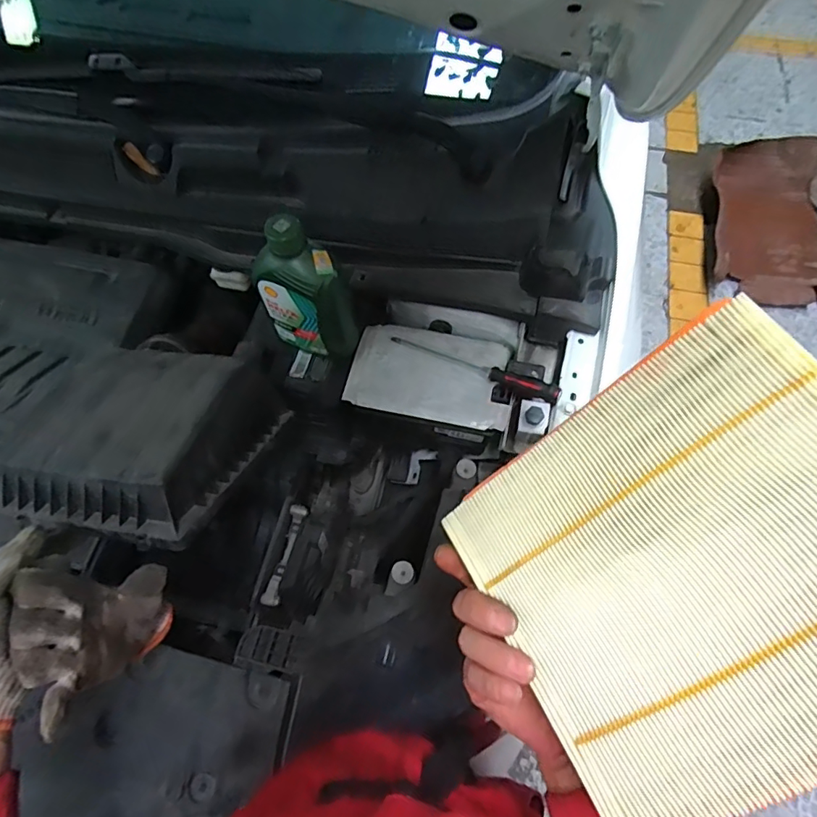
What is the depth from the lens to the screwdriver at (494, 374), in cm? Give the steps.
Edges: (391, 339), (560, 390)
Actual span parallel to the image plane: about 24.1 cm
Apparent span = sqrt((560 - 391)^2 + (390 - 339)^2) = 177 px
Focal length: about 510 px
Distance from the camera = focal length * actual span / apparent span = 510 * 24.1 / 177 = 69.4 cm
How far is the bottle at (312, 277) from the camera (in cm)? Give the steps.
Edges: (273, 215), (340, 359)
Actual span parallel to the image plane: about 20.0 cm
Apparent span = sqrt((340 - 273)^2 + (359 - 215)^2) = 159 px
Distance from the camera = focal length * actual span / apparent span = 510 * 20.0 / 159 = 64.2 cm
